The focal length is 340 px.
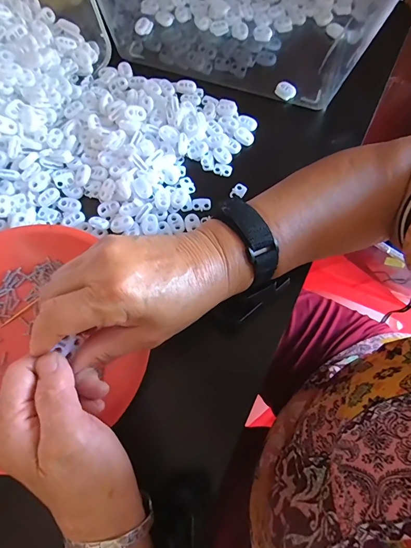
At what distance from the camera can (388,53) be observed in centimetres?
38.9

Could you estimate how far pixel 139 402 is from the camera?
34.6 cm

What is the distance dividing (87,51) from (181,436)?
0.420m

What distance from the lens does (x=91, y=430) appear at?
0.631 ft

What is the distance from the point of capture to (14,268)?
12.53 inches

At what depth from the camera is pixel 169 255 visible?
8.80 inches

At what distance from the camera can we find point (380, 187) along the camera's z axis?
10.80 inches

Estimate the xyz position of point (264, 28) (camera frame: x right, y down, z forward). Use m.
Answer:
(0.070, -0.294, 0.408)

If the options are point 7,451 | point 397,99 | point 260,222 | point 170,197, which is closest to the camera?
point 7,451

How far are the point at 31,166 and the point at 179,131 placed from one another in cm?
15.3

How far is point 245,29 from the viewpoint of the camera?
40.6 centimetres

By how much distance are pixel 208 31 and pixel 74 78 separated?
168 mm

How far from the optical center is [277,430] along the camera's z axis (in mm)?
417

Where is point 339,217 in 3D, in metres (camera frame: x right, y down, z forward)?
(0.109, -0.046, 0.276)

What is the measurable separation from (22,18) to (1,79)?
7.9cm

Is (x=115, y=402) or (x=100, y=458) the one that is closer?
(x=100, y=458)

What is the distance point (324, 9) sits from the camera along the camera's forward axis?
0.416m

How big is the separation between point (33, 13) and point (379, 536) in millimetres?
542

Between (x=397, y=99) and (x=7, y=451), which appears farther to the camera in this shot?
(x=397, y=99)

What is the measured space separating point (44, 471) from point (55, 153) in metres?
0.288

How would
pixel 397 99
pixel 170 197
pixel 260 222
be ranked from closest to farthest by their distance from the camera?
pixel 260 222 → pixel 170 197 → pixel 397 99

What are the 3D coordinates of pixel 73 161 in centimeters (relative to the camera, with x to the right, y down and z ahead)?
(-13.4, -11.4, 34.5)

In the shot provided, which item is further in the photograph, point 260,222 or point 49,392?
point 260,222
